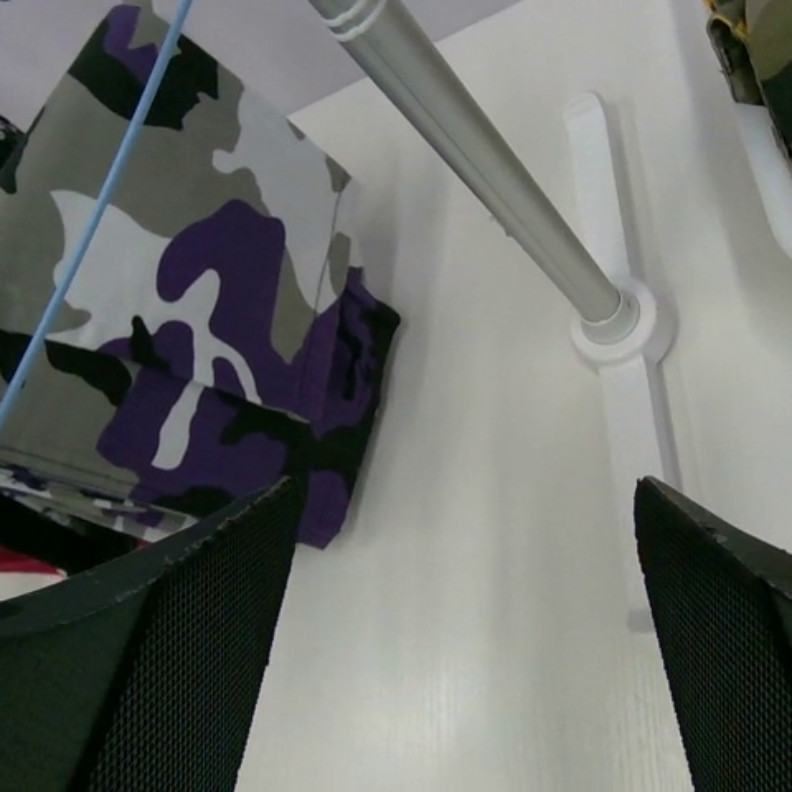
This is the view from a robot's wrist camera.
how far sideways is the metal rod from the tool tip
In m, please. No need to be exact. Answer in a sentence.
The lateral shift required before the jaws line up with the metal rod is 0.03 meters left.
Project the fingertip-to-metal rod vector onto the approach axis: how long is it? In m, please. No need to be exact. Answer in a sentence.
Looking down the gripper's axis, the fingertips are behind the metal rod by 0.14 meters.
